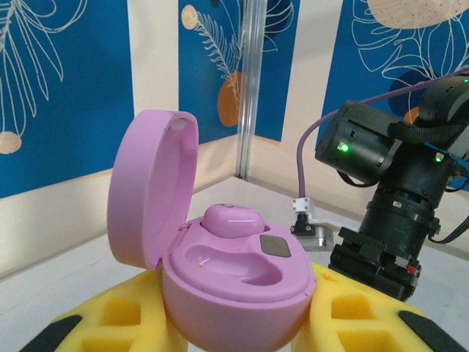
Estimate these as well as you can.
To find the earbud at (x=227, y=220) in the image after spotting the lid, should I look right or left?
Right
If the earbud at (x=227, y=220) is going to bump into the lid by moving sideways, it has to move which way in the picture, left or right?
Left
